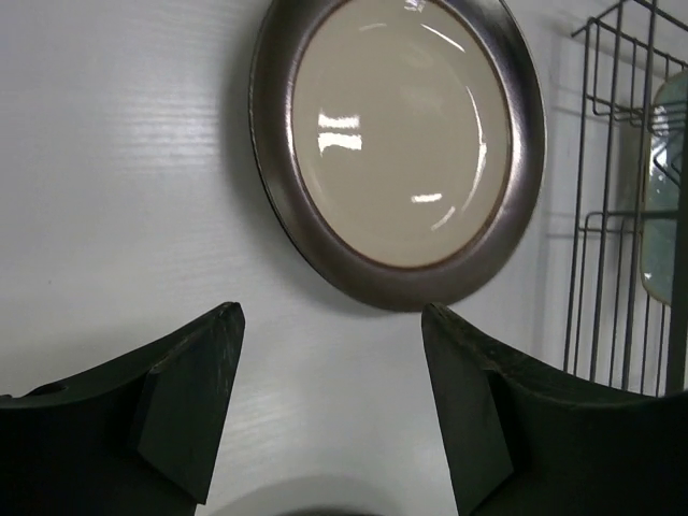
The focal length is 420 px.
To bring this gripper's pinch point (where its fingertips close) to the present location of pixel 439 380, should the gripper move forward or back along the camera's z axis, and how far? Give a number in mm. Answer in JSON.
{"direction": "back", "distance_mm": 25}

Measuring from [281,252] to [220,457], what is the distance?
120mm

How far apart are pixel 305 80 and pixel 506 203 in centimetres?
16.7

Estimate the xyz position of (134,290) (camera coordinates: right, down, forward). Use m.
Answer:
(-0.104, 0.013, 0.205)

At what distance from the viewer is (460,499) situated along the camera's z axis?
10.2 cm

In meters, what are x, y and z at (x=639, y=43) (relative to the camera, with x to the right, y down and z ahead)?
(0.264, -0.200, 0.376)

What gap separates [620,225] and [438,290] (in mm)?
264

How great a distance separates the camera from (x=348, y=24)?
23.9cm

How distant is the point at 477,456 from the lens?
8.8 centimetres

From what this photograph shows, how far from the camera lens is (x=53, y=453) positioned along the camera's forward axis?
56mm

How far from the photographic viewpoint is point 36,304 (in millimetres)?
185

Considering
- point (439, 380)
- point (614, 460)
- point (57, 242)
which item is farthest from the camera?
point (57, 242)

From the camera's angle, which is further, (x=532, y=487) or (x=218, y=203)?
(x=218, y=203)

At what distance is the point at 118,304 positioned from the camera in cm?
20.2

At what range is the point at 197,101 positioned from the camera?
0.213 m

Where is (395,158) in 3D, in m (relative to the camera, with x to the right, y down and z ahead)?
(0.030, -0.067, 0.266)

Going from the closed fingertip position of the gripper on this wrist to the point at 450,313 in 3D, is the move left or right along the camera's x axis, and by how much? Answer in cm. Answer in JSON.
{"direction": "right", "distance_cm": 3.8}

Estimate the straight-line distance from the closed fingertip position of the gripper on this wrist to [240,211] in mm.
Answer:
105

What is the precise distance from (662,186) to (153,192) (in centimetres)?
42.4

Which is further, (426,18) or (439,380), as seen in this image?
(426,18)

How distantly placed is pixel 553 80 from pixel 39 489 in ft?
1.340

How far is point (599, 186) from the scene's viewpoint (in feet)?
1.292

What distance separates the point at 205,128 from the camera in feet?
0.708

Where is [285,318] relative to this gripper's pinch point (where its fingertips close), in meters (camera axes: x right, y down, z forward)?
(-0.030, 0.016, 0.097)

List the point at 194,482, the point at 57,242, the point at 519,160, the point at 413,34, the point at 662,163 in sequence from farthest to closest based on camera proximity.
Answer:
1. the point at 662,163
2. the point at 519,160
3. the point at 413,34
4. the point at 57,242
5. the point at 194,482

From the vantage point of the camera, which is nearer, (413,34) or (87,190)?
(87,190)

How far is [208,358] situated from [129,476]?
0.135ft
